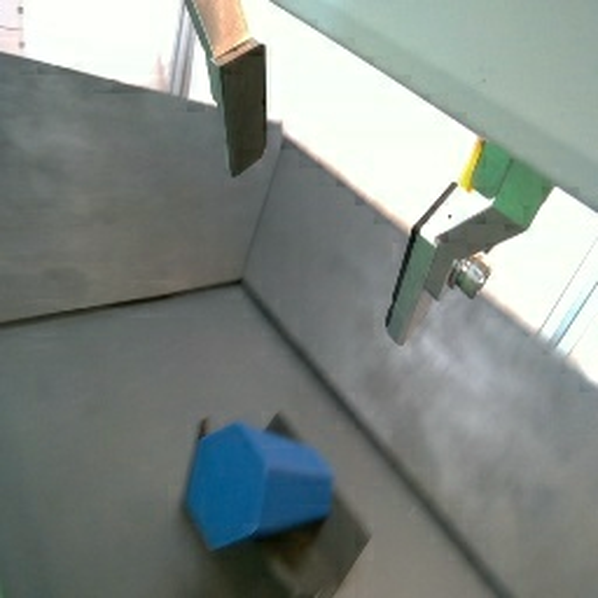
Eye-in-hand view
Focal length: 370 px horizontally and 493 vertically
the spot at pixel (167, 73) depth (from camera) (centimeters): 99
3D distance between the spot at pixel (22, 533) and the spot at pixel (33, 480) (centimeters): 3
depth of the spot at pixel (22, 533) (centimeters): 25
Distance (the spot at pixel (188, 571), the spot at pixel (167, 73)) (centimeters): 99
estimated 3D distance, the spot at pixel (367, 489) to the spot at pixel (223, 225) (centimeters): 34
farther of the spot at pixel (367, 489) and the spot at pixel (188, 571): spot at pixel (367, 489)
